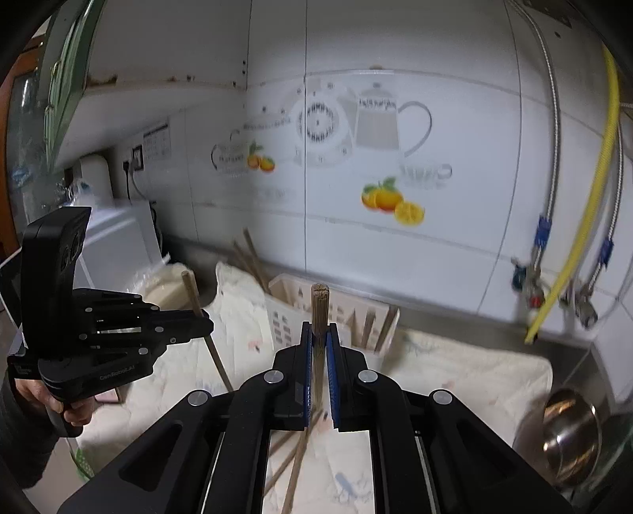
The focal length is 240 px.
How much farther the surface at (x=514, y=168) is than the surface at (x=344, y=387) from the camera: 14.7 cm.
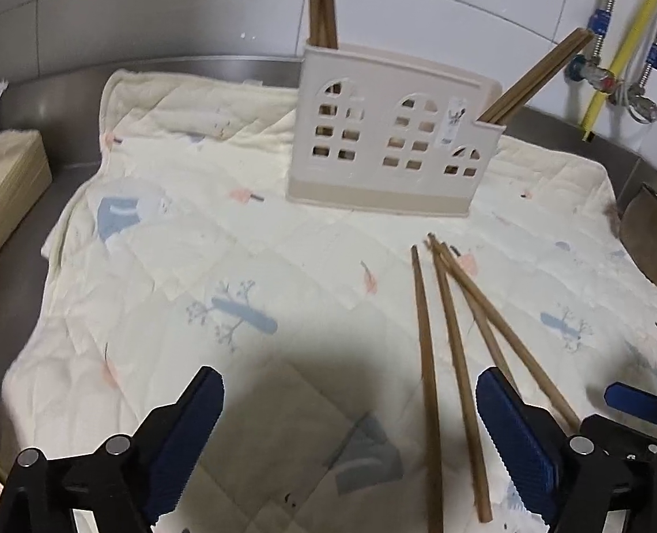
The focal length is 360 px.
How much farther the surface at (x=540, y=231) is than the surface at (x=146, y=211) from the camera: 8.8 cm.
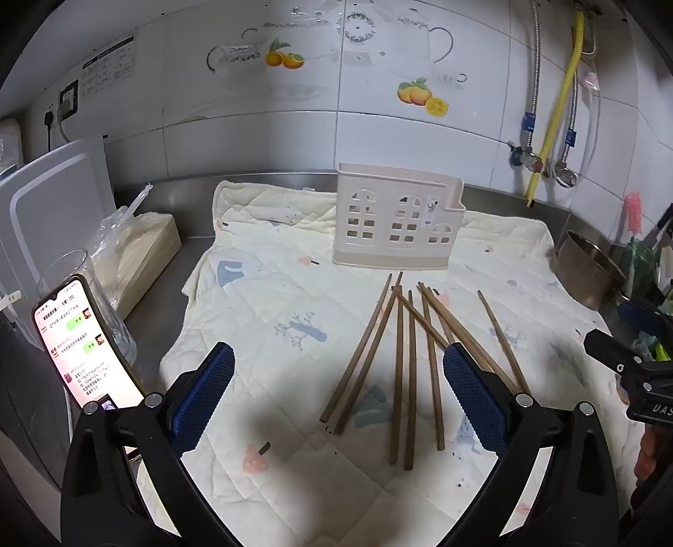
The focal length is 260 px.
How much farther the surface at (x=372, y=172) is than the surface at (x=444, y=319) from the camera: 5.7 cm.
